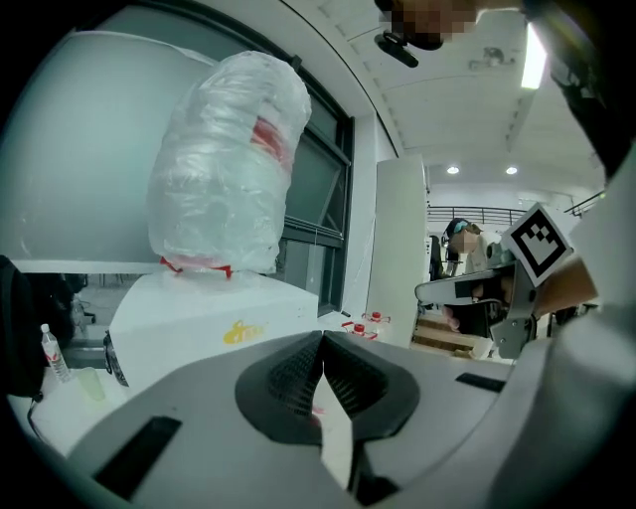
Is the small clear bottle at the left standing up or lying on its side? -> The small bottle is standing up.
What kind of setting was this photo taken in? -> It was taken indoors, in a room with white walls and ceiling lights.
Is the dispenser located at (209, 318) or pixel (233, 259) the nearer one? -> The dispenser located at (209, 318)
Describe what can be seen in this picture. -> A wrist-camera view shows a dark gripper in front of a large plastic-wrapped water jug on a white base, with windows, people and a black-and-white square marker in the room.
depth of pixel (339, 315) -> Around 134.3 cm
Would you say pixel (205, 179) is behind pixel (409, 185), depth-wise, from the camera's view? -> No
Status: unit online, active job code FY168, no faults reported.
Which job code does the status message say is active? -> FY168
